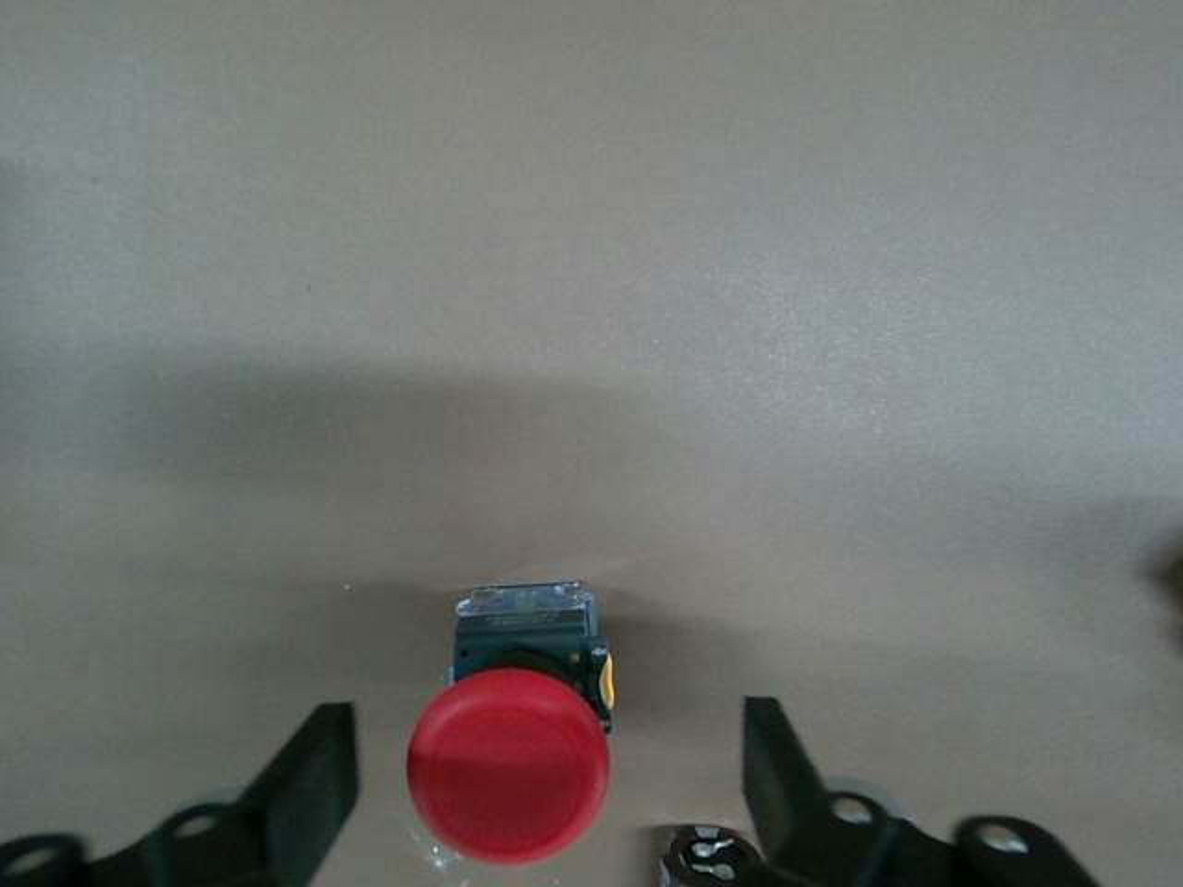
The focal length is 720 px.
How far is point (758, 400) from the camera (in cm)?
20.3
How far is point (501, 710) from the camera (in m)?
0.131
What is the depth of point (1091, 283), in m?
0.202
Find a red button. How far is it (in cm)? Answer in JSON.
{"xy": [507, 756], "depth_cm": 13.2}
